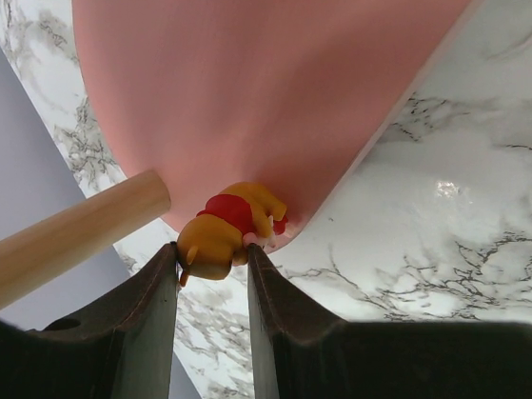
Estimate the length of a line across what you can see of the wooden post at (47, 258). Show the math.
Real size ≈ 2.8 cm
Edge pixels: (32, 226), (56, 276)
Apparent size = √((56 − 32)² + (276 − 226)²) = 55 px
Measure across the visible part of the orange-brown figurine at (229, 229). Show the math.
Real size ≈ 4.7 cm
Edge pixels: (183, 267), (272, 194)
Apparent size = √((272 − 183)² + (267 − 194)²) = 115 px
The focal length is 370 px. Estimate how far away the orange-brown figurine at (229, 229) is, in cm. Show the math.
Depth = focal length × real size ÷ apparent size = 370 × 4.7 ÷ 115 = 15.1 cm
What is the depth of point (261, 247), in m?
0.147
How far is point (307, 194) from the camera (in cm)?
15.3
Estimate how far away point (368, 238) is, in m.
0.178
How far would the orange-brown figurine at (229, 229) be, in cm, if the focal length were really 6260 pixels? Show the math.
Depth = focal length × real size ÷ apparent size = 6260 × 4.7 ÷ 115 = 255.8 cm
